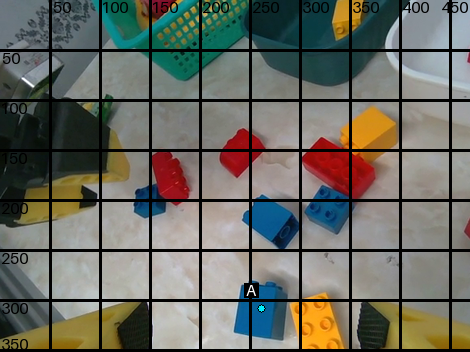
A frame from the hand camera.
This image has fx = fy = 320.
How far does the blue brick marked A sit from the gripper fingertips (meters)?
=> approx. 0.168 meters
